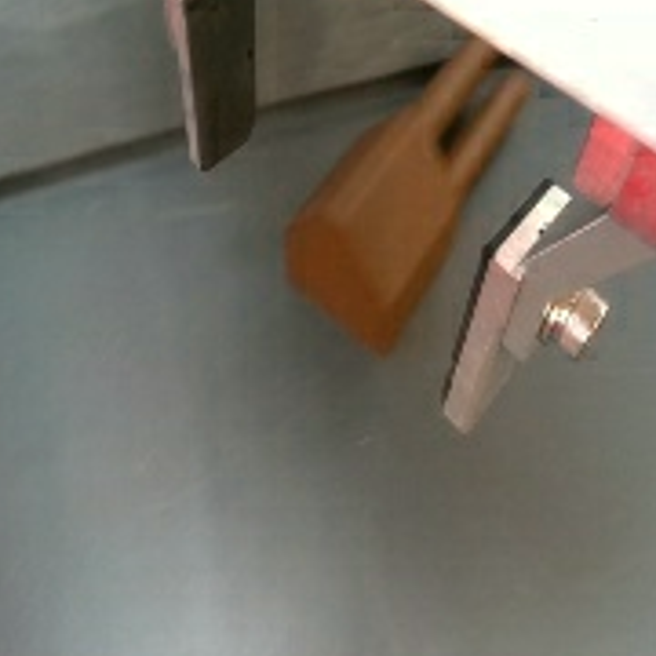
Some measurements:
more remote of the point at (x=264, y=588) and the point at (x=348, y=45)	The point at (x=348, y=45)
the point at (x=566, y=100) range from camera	23 cm
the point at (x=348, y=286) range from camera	17 cm
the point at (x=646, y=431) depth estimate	17 cm
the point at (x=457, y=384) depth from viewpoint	13 cm
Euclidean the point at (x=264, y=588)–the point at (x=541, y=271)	9 cm
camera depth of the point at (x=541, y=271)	10 cm
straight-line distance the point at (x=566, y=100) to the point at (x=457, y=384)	14 cm
